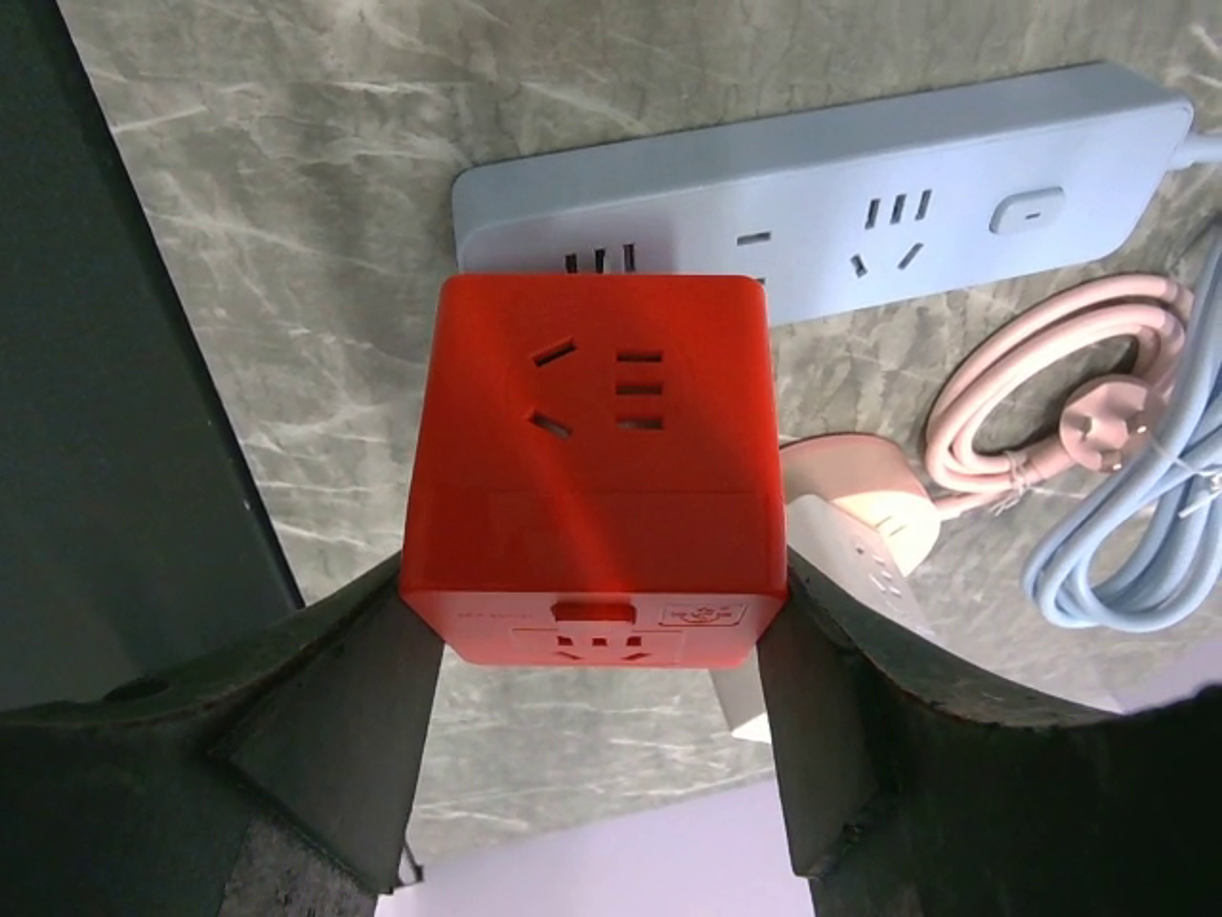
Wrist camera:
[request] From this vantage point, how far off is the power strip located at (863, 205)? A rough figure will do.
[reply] 17 cm.
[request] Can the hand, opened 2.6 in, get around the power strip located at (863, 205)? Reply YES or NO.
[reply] YES.
